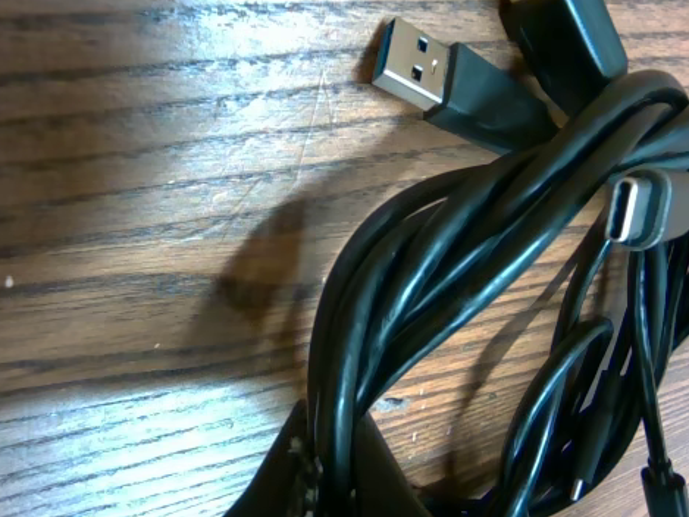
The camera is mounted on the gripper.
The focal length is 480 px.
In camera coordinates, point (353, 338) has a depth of 78 mm.
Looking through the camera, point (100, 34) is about 68 mm away.
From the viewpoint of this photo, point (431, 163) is 102 mm away.
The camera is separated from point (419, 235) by 85 mm.
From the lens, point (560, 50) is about 96 mm away.
